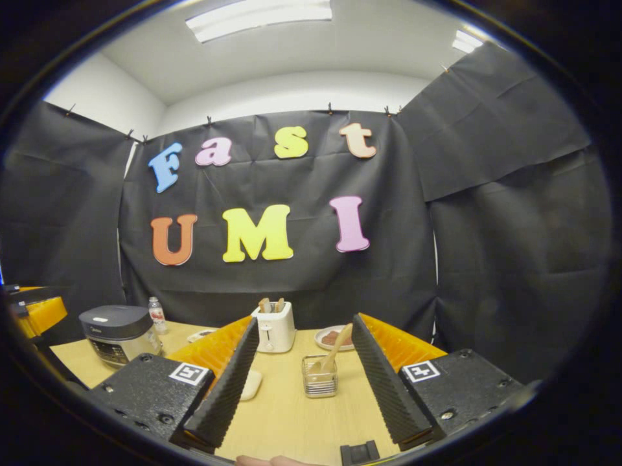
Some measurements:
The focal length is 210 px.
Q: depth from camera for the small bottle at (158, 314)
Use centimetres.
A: That's 66.2 centimetres.
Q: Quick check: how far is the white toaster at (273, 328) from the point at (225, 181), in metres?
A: 0.875 metres
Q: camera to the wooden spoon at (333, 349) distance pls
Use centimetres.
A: It's 40.9 centimetres away.
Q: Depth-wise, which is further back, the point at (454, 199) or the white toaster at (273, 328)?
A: The point at (454, 199) is farther.
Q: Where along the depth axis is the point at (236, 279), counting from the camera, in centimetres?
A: Its depth is about 94.5 centimetres.
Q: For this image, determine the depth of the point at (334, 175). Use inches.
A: 42.9 inches from the camera.
